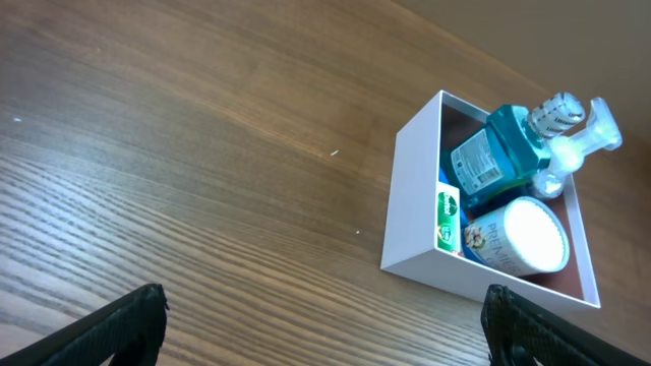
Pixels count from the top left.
Which direction, left or right, aligns the end effector with the round white-lidded jar?
=> Easy: right.
right of the claw: the teal bottle? Write 1 for yes and 0 for no.
=> 1
If the gripper moves 600 mm in the direction it points, is it still short of the teal bottle, or not? Write 1 for yes and 0 for no.
=> 0
How far past the fingertips, in the pointing direction, is the round white-lidded jar?
=> Approximately 201 mm.
